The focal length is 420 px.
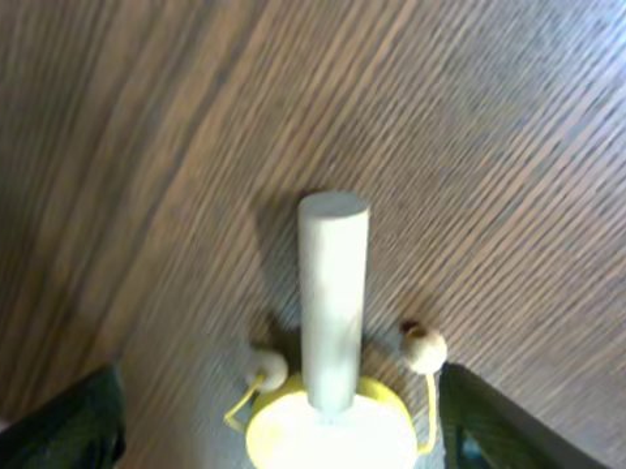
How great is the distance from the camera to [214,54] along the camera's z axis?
0.307 ft

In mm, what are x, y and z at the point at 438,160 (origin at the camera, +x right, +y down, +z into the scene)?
(29, -17, 101)

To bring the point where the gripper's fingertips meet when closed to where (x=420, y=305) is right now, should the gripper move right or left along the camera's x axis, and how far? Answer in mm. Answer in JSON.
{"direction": "right", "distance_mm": 38}

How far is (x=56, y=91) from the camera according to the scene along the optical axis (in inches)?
3.85

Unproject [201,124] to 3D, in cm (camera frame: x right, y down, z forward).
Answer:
(-2.7, -2.7, 10.0)

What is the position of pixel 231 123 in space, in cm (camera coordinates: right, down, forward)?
(-2.0, -2.7, 9.9)

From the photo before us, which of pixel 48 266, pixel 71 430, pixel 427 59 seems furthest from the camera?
pixel 48 266

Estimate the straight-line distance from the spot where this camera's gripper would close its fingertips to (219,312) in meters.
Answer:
0.033

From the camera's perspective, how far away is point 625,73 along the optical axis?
9.3cm

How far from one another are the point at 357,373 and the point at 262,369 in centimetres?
2.6

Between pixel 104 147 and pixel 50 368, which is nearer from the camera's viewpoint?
pixel 104 147

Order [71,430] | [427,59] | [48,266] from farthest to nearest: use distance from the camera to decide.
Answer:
[48,266] → [427,59] → [71,430]

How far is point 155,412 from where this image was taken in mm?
138

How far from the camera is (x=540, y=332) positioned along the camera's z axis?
0.117 m

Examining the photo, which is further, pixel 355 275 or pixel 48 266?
pixel 48 266

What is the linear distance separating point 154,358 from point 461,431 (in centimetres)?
9.0

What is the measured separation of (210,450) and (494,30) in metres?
0.147

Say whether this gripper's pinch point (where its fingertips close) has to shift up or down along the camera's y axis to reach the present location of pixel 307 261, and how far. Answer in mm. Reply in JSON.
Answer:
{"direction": "up", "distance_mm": 29}

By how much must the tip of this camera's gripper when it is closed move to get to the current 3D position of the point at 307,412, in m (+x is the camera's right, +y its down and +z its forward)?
(0.008, 0.016, 0.025)

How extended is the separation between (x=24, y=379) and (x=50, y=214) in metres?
0.067

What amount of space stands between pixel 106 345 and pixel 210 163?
0.071 metres

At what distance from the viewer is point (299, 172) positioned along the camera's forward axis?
0.103 meters

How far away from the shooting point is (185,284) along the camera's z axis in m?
0.118

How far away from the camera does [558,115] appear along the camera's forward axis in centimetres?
9.6

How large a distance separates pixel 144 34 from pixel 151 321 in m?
0.079

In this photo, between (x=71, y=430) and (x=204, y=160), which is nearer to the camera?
(x=71, y=430)

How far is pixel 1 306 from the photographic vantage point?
0.124 m
